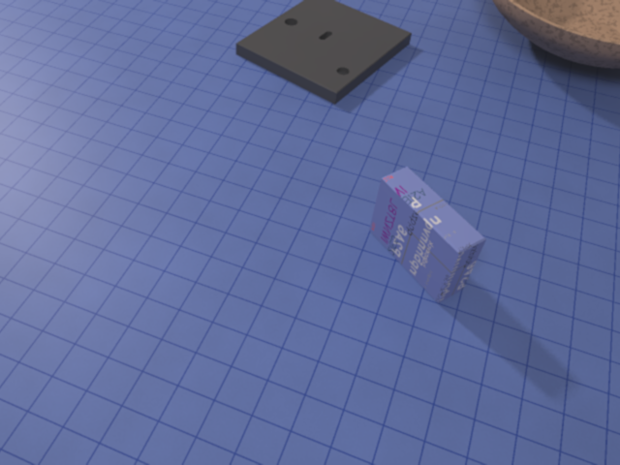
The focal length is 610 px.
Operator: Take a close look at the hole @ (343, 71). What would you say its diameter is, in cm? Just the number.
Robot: 0.8
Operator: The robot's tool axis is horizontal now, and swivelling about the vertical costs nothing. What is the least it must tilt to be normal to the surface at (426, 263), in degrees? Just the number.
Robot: 0
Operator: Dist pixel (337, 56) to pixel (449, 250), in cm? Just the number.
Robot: 18.3
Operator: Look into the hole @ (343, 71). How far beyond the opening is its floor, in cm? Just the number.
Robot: 0.3
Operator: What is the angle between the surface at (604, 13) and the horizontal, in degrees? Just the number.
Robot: 28
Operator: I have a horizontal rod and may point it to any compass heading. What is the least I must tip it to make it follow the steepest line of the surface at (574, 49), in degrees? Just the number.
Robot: 54
